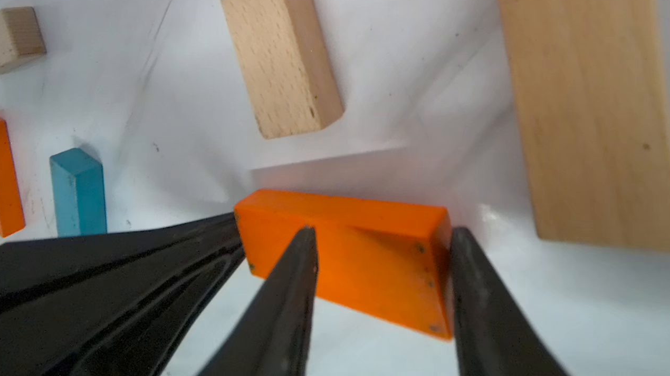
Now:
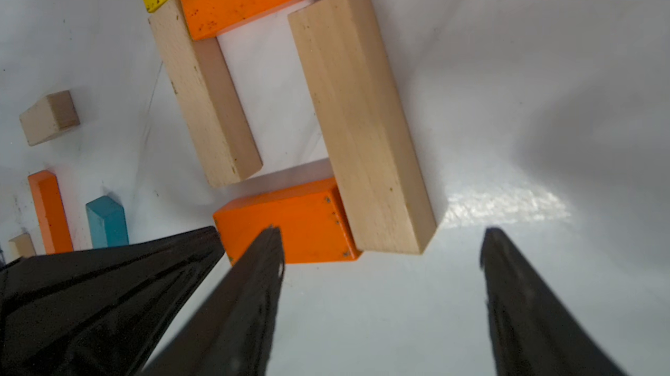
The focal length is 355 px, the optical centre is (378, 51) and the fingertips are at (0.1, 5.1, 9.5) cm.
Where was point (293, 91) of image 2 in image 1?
[421, 1]
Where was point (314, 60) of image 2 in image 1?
out of view
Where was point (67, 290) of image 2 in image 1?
[64, 291]
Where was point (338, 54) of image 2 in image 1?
out of view
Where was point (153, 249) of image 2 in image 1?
[177, 237]
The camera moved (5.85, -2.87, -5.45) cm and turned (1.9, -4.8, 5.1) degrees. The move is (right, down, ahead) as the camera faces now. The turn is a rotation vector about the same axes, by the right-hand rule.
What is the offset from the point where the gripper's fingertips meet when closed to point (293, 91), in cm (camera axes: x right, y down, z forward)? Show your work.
Same point in image 1: (421, 1)
Lens distortion: small
Corrected for the turn = (421, 1) rotated by (-1.9, 4.8, -5.1) degrees = (447, 7)
Disparity in x = 447 - 293 = 154 px
Pixels from centre = 447 - 378 = 69 px
Depth = (focal length * move right - pixels from centre * move ahead) / disparity = (355 * 5.85 - 69 * (-5.45)) / 154 = (2076.75 - (-376.05)) / 154 = 2452.8 / 154 = 15.9 cm
Right of the camera = (x - centre x) * depth / focal length = (293 - 378) * 15.9 / 355 = -3.8 cm
Down from the camera = (y - centre y) * depth / focal length = (91 - 51) * 15.9 / 355 = 1.8 cm
From the fingertips = (right, down, depth) - fingertips = (-3.8, 1.8, 15.9) - (0.1, 5.1, 9.5) = (-3.9, -3.3, 6.4) cm
Between the fingers? no
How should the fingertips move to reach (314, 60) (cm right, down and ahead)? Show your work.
Same point in image 1: out of view, so can't triangulate
Depth: about 13.0 cm
Right of the camera = (x - centre x) * depth / focal length = (314 - 378) * 13.0 / 355 = -2.3 cm
Down from the camera = (y - centre y) * depth / focal length = (60 - 51) * 13.0 / 355 = 0.3 cm
From the fingertips = (right, down, depth) - fingertips = (-2.3, 0.3, 13.0) - (0.1, 5.1, 9.5) = (-2.4, -4.8, 3.5) cm
Between the fingers? no
